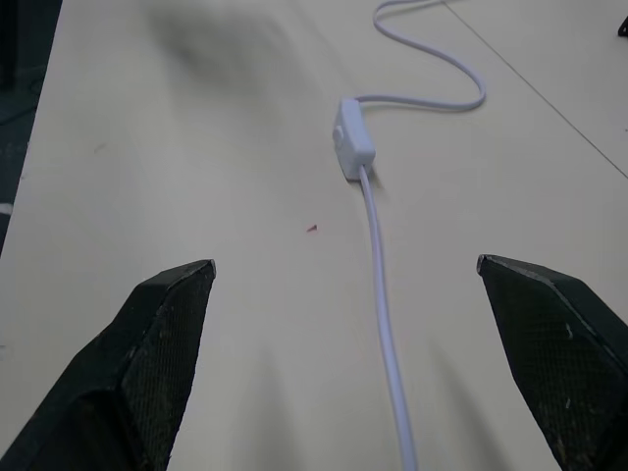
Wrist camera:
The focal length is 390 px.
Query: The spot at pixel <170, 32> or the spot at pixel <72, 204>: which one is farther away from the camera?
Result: spot at pixel <170, 32>
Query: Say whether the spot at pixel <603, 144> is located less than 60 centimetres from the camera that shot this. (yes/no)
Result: Yes
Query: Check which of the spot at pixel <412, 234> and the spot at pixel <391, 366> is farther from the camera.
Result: spot at pixel <412, 234>
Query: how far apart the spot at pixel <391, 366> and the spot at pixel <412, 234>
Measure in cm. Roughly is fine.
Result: 8
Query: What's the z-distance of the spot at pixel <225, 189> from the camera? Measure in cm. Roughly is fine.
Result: 24
